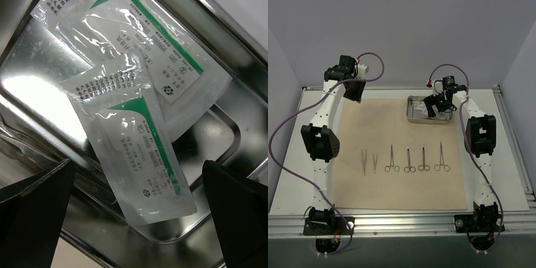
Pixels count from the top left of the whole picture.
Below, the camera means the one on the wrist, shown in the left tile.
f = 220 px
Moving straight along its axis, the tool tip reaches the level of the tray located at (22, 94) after 0.041 m.
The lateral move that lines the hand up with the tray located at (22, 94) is 0.081 m left.
